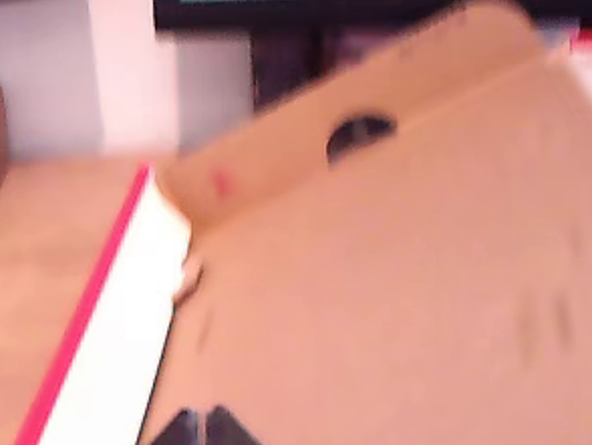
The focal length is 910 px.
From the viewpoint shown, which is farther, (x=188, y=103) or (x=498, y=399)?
(x=188, y=103)

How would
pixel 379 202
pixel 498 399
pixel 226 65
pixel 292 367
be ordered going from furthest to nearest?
pixel 226 65
pixel 379 202
pixel 292 367
pixel 498 399

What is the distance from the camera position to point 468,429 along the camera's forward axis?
0.246m

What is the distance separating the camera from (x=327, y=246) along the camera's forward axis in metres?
0.394

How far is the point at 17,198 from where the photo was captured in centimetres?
55.9

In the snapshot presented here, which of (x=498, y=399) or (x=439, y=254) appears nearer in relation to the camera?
(x=498, y=399)

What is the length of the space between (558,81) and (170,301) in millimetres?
194

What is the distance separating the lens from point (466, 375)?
0.873 ft

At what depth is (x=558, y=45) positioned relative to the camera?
0.452 metres

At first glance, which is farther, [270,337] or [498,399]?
[270,337]

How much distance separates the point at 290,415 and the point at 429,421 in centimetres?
5.5

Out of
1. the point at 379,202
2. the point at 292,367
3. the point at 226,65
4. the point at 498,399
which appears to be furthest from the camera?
the point at 226,65

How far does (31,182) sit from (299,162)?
19.7 cm

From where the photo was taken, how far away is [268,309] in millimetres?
372

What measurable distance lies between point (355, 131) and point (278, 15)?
0.076 meters

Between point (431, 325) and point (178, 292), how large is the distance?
161 millimetres

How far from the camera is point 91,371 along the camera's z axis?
0.327 m

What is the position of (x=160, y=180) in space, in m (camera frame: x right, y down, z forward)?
(-0.074, -0.023, 0.491)

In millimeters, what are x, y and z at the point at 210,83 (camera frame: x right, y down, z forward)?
(-59, -97, 630)

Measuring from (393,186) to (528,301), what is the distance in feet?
0.452

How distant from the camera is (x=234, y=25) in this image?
1.621ft

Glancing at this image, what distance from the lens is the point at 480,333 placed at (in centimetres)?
28.0

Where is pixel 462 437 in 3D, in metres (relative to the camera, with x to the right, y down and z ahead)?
(0.043, 0.057, 0.245)
